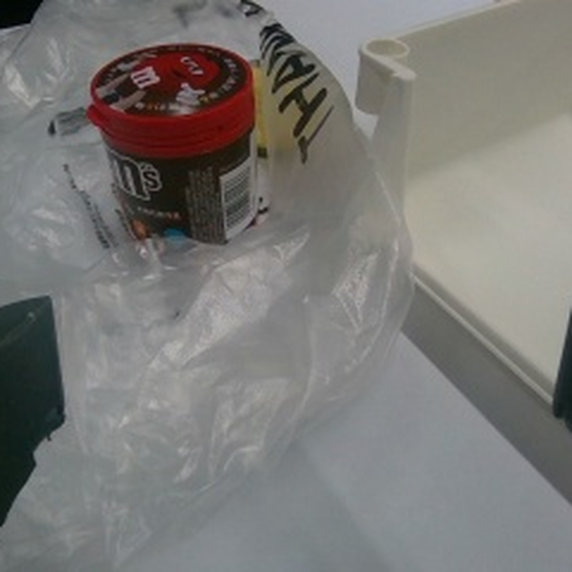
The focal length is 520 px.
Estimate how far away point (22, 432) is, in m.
0.07
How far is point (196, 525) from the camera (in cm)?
16.1
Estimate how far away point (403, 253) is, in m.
0.17
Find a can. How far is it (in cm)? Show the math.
Pixel: (172, 98)
Edges: (106, 145), (254, 141)
Apparent size = √((254 - 106)² + (145 - 141)²) = 148 px
Physical size ≈ 5.8 cm
Distance = focal length · physical size / apparent size = 520 · 5.8 / 148 = 20.4 cm
